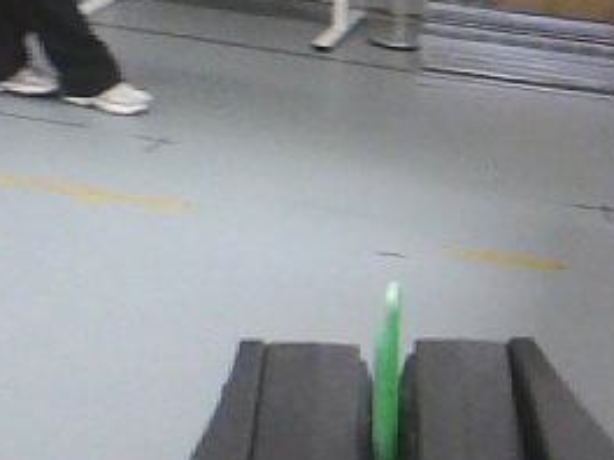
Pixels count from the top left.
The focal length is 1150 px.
Operator: Estimate depth: point (275, 435).
Robot: around 0.3ft
Operator: Which sits further from the lens, point (503, 426) or point (261, 205)?
Robot: point (261, 205)
Operator: Now determine: point (43, 300) or point (217, 140), which is farther from the camera?
Robot: point (217, 140)
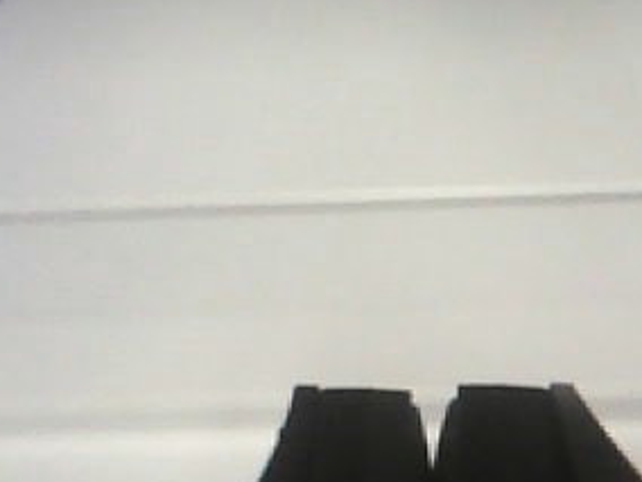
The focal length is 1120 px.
Operator: Estimate depth: point (238, 170).
Robot: around 0.9ft
Operator: Which sits further from the lens, point (636, 315) or point (484, 394)?
Robot: point (636, 315)
Operator: Now determine: point (172, 426) or point (227, 157), which is farther from the camera?
Robot: point (227, 157)
